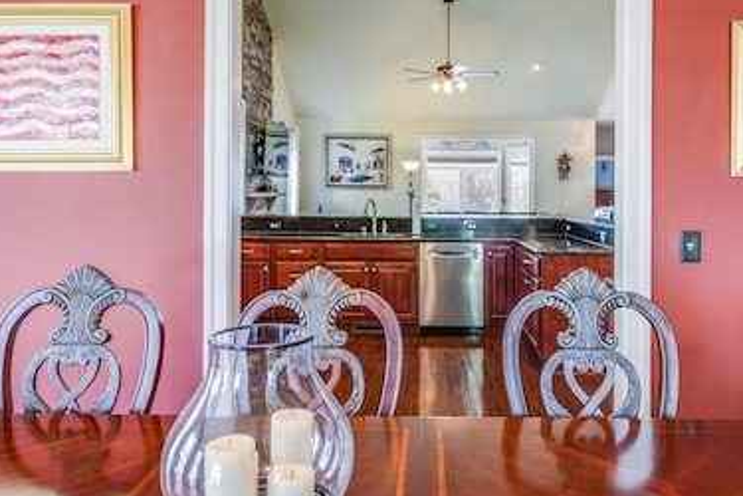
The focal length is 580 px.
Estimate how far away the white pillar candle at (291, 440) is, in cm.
91.3
